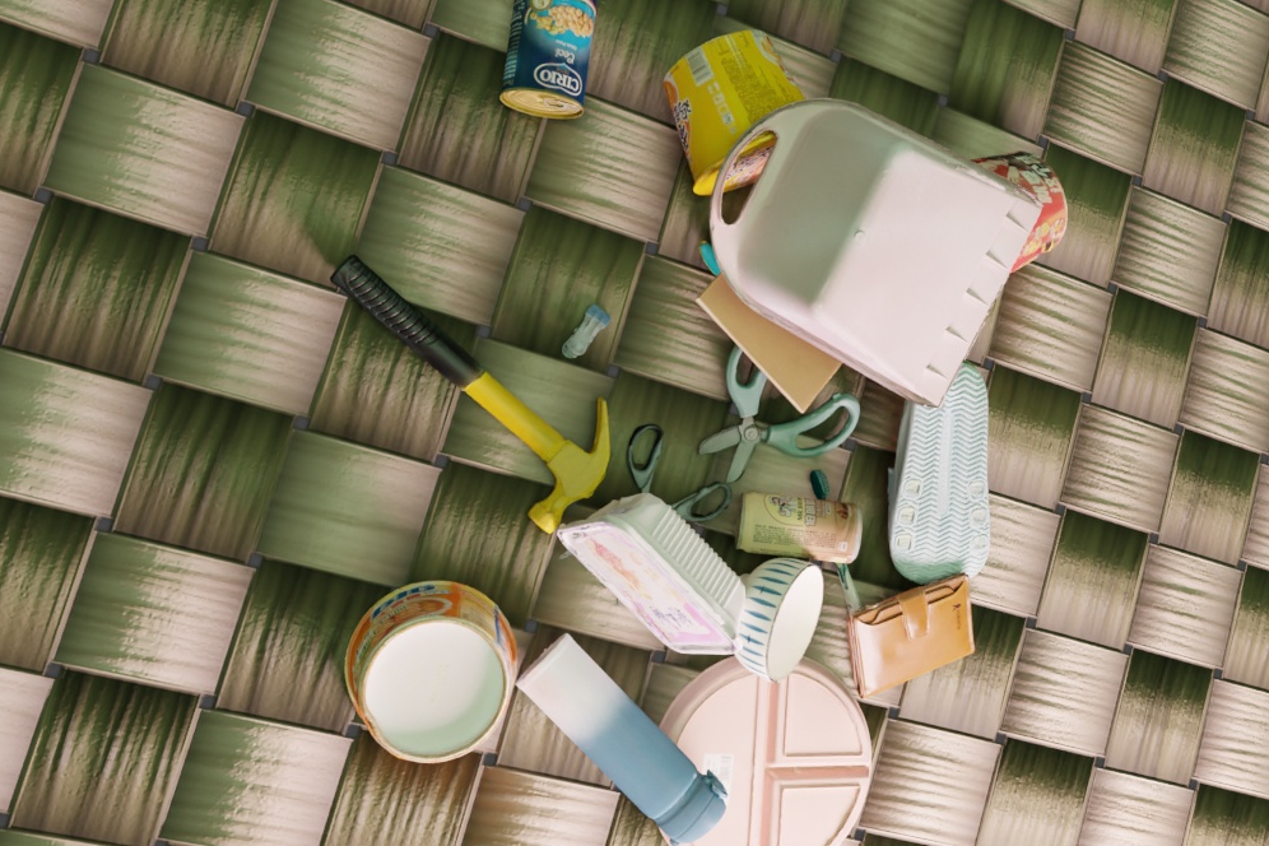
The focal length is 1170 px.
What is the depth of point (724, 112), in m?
1.040
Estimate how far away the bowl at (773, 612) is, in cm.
110.9
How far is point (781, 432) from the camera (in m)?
1.131
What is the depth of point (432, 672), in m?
0.951
